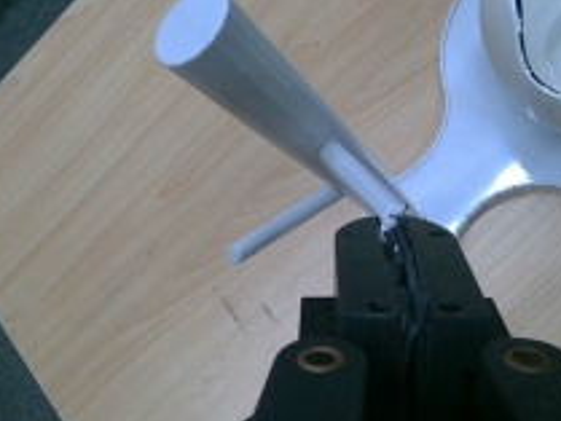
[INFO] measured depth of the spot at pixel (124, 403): 16.0 in
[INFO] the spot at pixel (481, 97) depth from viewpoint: 13.5 in
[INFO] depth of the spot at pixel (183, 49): 4.8 in
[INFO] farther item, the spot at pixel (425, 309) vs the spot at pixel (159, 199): the spot at pixel (159, 199)
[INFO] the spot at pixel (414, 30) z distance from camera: 14.9 in
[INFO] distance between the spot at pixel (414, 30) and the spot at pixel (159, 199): 8.3 in
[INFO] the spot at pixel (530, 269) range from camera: 12.8 in
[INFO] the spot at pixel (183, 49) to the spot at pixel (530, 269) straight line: 10.7 in
